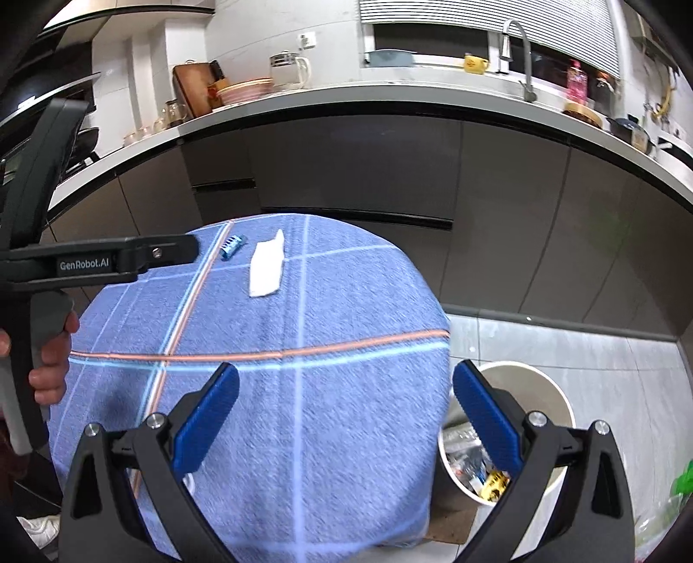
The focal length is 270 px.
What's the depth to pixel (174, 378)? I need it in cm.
21.2 cm

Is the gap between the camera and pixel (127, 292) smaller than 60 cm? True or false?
True

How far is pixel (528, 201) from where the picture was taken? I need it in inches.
24.3 in

